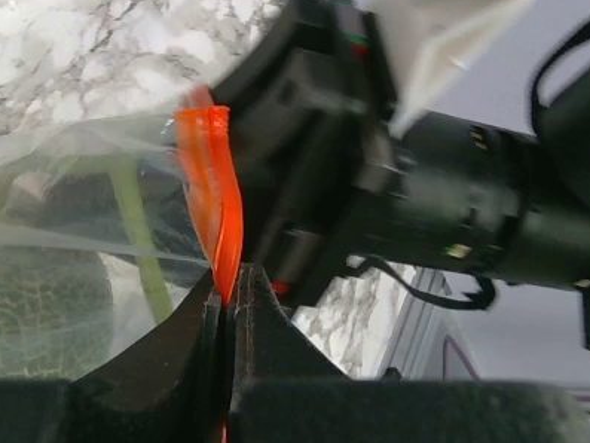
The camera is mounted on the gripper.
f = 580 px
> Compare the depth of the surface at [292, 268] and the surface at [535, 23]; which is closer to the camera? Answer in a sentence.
Looking at the surface at [292, 268] and the surface at [535, 23], what sits nearer the lens is the surface at [292, 268].
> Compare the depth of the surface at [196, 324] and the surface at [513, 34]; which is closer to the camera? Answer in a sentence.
Looking at the surface at [196, 324] and the surface at [513, 34], what sits nearer the lens is the surface at [196, 324].
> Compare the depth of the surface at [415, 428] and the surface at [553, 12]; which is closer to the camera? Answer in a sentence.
Looking at the surface at [415, 428] and the surface at [553, 12], what sits nearer the lens is the surface at [415, 428].
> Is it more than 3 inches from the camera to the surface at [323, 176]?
yes
